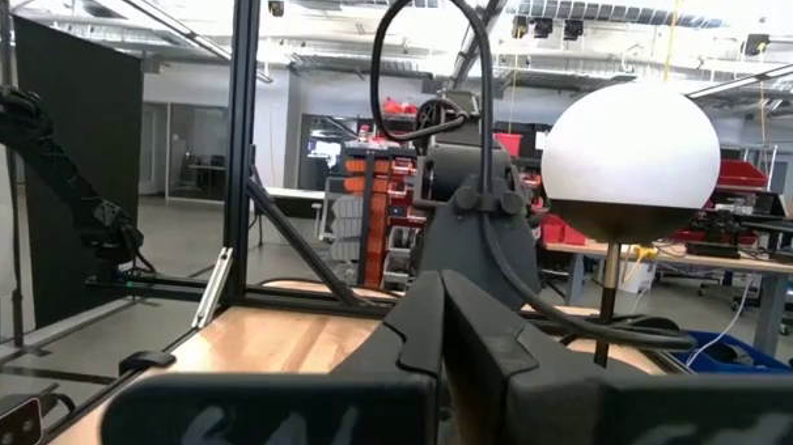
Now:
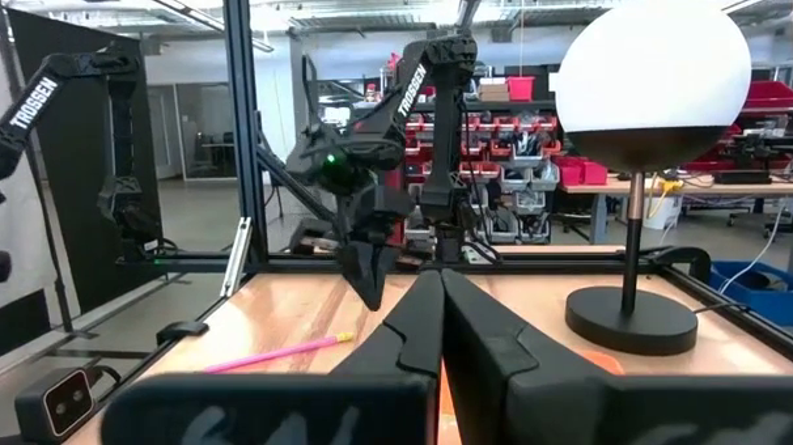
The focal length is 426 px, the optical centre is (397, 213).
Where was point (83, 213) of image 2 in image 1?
[55, 223]
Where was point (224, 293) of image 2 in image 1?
[195, 324]
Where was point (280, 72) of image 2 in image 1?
[277, 102]
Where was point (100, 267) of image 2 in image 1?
[64, 280]
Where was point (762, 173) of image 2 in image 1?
[731, 248]
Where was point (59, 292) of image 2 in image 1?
[15, 303]
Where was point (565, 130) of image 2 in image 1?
[550, 194]
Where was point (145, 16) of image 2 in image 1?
[150, 36]
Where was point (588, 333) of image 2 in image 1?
hidden
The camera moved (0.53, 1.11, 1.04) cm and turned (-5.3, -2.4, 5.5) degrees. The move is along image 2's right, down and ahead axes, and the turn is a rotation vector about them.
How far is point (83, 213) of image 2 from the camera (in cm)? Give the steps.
Match in image 1: (55, 223)
Lens distortion: small
With the camera's turn undone = (55, 223) rotated by (5.3, 2.4, -5.5) degrees = (84, 215)
Disparity in y = 215 - 213 = 2 px, too small to triangulate
Depth by eye ≈ 246.1 cm
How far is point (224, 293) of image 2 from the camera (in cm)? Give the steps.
Match in image 1: (195, 324)
Lens distortion: small
With the camera's turn undone = (195, 324) rotated by (5.3, 2.4, -5.5) degrees = (230, 298)
Disparity in x = 230 - 224 = 6 px, too small to triangulate
Depth by eye ≈ 68.5 cm
